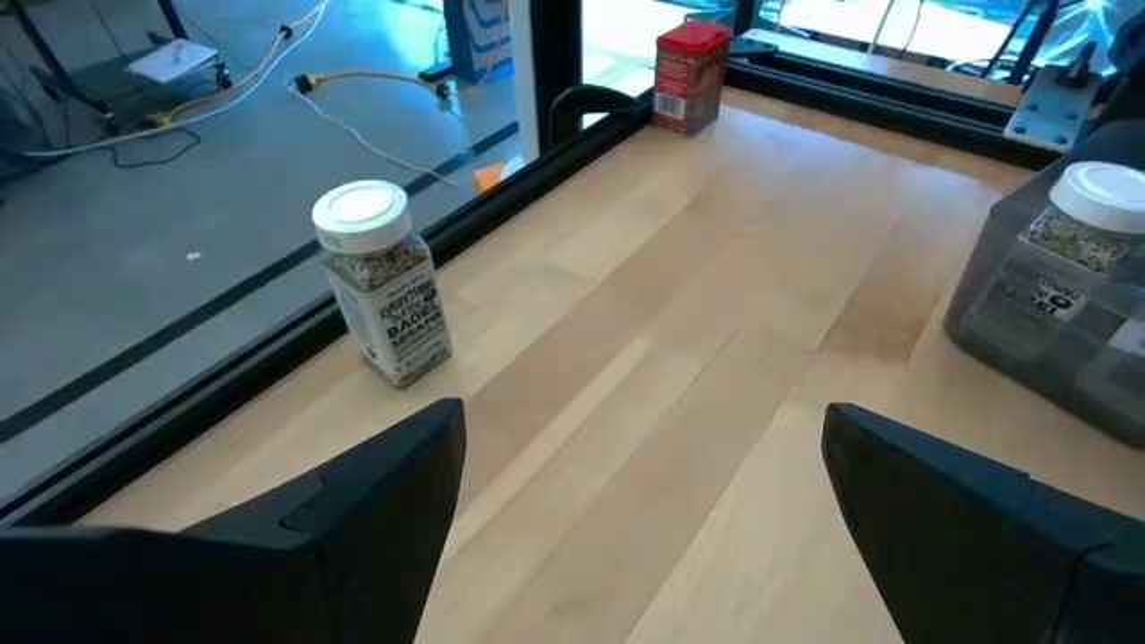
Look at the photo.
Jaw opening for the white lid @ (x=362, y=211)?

About 4.2cm, judging by the image.

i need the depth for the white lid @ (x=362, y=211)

Roughly 26.9cm.

